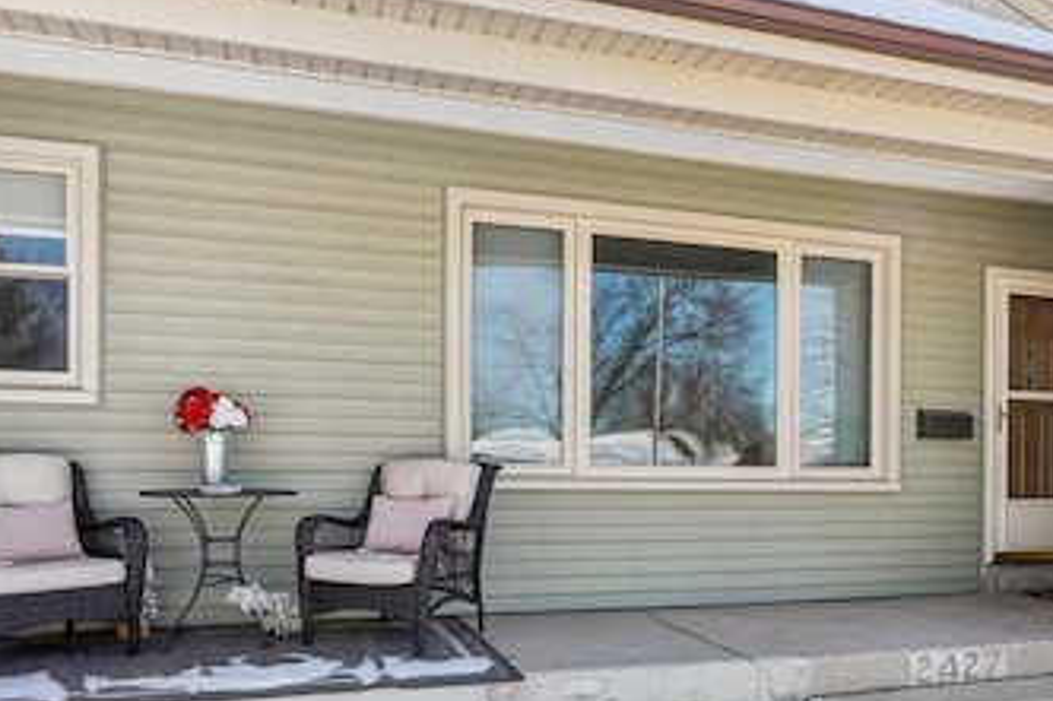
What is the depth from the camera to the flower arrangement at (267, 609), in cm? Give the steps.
Edge pixels: (225, 601), (300, 616)
Actual size parallel to the image plane ≈ 36.8 cm
Size in pixels = √((300 − 225)² + (616 − 601)²) = 76 px
Focal length ≈ 970 px
Depth = focal length × actual size / size in pixels = 970 × 36.8 / 76 = 469.7 cm
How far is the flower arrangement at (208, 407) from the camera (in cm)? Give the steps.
Edge pixels: (172, 415), (252, 412)
Actual size parallel to the image plane ≈ 38.1 cm
Size in pixels = √((252 − 172)² + (415 − 412)²) = 80 px
Depth = focal length × actual size / size in pixels = 970 × 38.1 / 80 = 462.0 cm
